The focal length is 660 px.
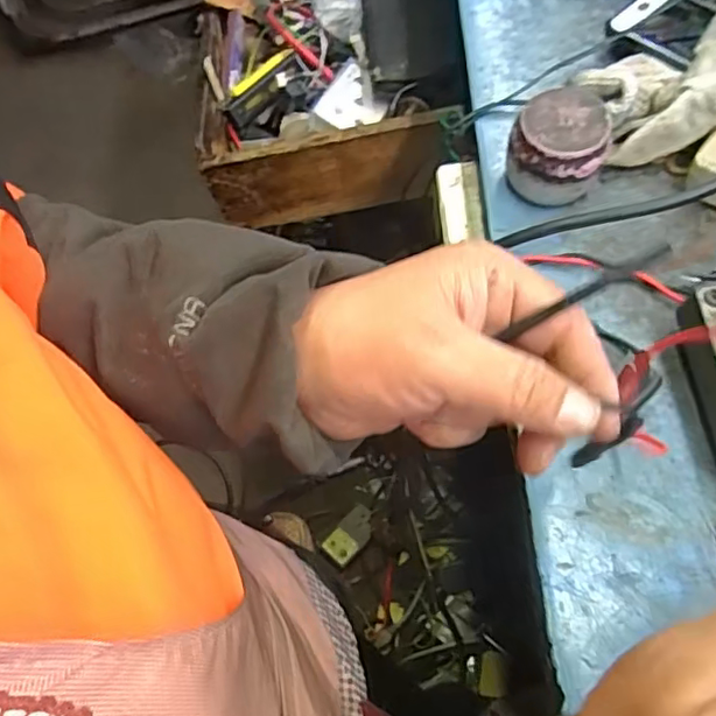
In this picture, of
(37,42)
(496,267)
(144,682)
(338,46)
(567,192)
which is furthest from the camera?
(37,42)

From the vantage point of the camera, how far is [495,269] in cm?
26.5

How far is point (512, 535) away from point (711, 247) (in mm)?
738

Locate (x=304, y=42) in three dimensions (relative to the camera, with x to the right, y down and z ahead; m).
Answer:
(-0.059, -0.334, 0.767)

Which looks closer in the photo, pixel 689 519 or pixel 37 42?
pixel 689 519

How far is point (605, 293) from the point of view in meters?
0.44

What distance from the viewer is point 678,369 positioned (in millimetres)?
409

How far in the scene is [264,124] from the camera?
770 millimetres

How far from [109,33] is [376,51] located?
1345 mm

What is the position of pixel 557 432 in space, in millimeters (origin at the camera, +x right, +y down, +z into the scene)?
(75, 29, 250)

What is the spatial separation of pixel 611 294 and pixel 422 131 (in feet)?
0.99

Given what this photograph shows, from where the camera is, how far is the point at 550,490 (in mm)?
369

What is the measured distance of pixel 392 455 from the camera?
4.118 feet

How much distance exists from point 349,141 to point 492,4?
0.17m

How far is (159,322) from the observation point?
0.28m

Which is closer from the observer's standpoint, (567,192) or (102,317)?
(102,317)

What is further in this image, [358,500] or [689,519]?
[358,500]

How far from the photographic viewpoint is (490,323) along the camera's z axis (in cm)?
26.8

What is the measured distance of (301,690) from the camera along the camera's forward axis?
322 millimetres

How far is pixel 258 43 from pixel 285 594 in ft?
2.15

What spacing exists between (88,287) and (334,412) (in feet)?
0.42

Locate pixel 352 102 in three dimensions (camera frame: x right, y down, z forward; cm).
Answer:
(-0.7, -25.8, 72.4)

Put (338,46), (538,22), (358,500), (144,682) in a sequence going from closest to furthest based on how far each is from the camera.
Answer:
(144,682) → (538,22) → (338,46) → (358,500)
